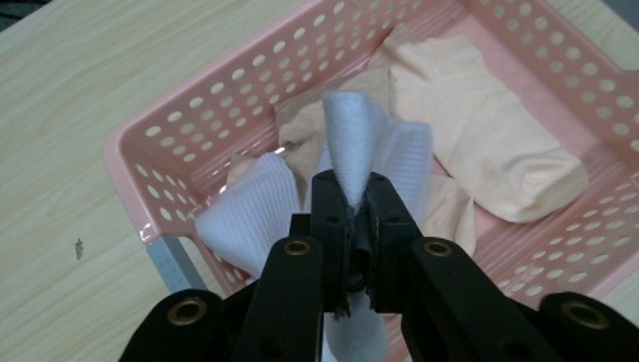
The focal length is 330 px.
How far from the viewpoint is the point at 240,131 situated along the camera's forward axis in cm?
25.0

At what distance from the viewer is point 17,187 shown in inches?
10.37

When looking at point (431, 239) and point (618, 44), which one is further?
point (618, 44)

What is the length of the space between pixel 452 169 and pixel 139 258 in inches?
9.62

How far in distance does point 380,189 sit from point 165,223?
122 millimetres

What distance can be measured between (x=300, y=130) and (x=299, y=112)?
1.5cm

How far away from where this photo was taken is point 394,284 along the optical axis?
0.270 ft

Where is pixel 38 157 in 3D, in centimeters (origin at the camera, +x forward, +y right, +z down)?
(26.8, -23.2, -2.0)

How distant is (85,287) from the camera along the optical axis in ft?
0.798

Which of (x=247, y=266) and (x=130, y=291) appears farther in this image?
(x=130, y=291)

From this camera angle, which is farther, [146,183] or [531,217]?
[531,217]

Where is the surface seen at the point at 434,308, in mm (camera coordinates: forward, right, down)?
(62, 22, 24)

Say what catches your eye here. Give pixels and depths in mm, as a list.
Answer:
- pink basket [187,106]: 192 mm
- white sock [347,142]: 112 mm

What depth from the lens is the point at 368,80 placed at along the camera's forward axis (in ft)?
0.789

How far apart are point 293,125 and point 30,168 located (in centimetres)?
22.2

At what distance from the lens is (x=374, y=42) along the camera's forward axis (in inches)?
10.33

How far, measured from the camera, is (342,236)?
8.3 cm

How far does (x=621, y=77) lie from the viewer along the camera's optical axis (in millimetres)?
207
